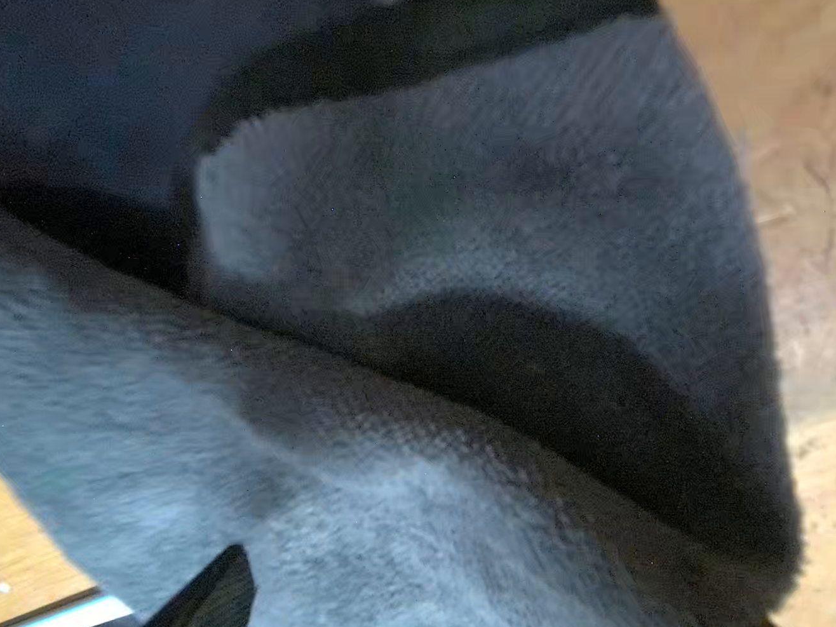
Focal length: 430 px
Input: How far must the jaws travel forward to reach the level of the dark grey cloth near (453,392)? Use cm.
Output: 2.1 centimetres along the approach axis.
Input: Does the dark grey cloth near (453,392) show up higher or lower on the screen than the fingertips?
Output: In the picture, the dark grey cloth near (453,392) appears higher than the fingertips.
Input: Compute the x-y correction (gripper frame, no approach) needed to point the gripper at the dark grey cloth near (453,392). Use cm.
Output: Move 0.4 centimetres right and 2.9 centimetres up.
